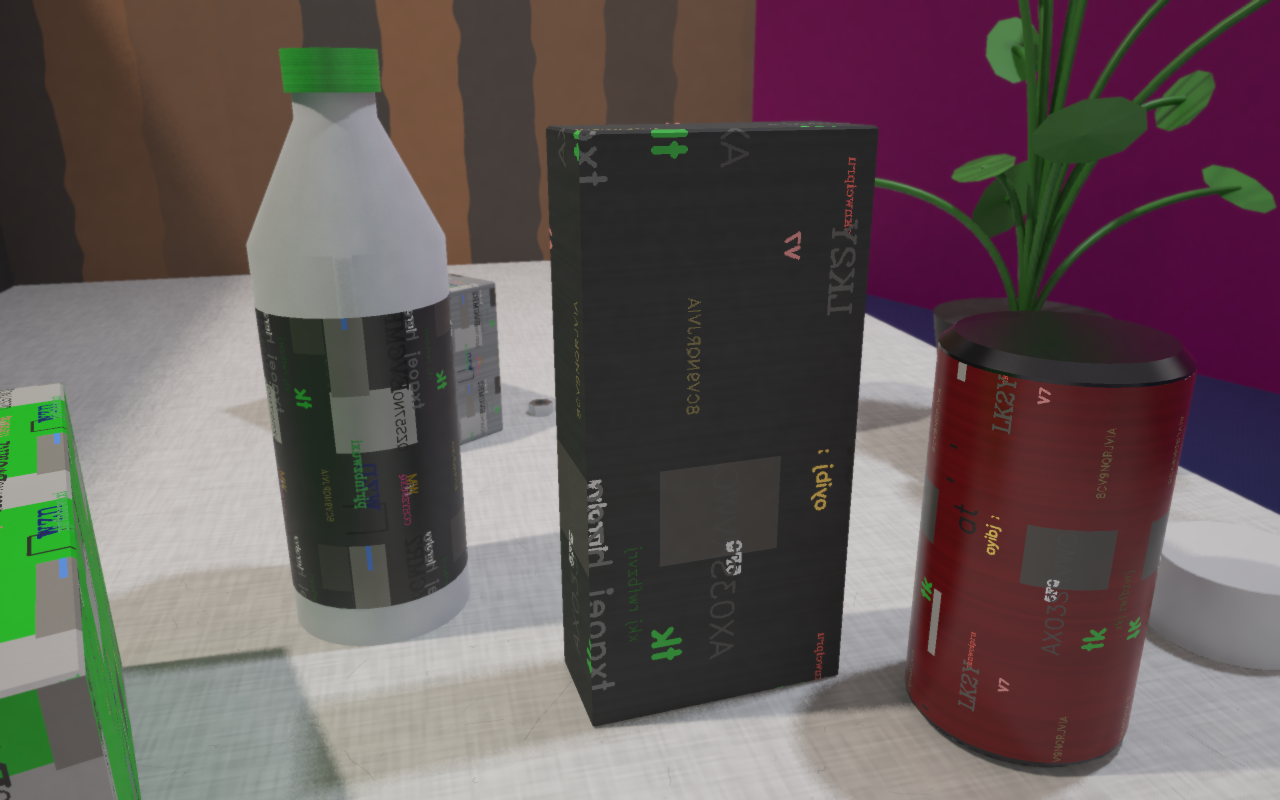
Distance from camera: which is greater, the nut @ (540, 407) or the box @ (705, 402)?
The nut.
If I'm looking through this camera, how far away is the can @ (1043, 529)? Round it.
Approx. 25 centimeters.
please estimate depth for the bottle @ (358, 366)
Round it.
Approx. 30 centimeters.
